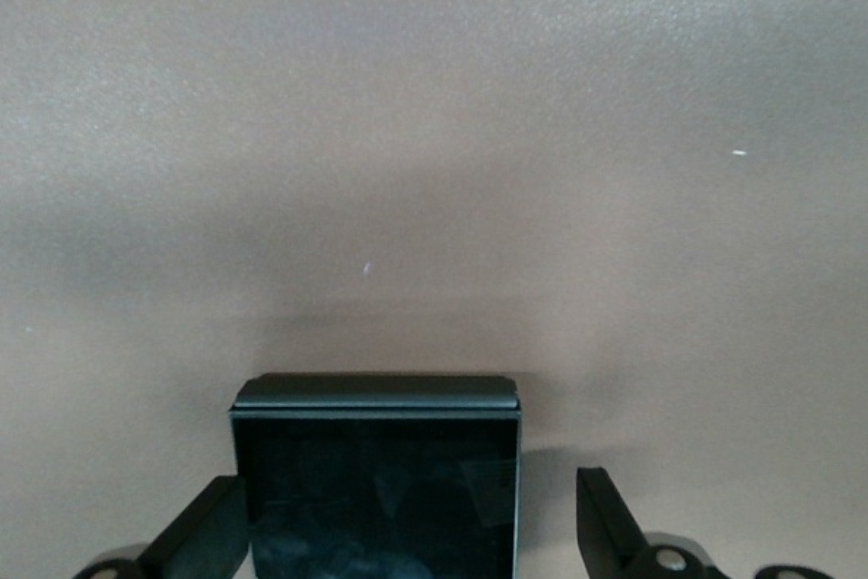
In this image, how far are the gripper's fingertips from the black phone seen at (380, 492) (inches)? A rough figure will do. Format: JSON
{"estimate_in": 1}
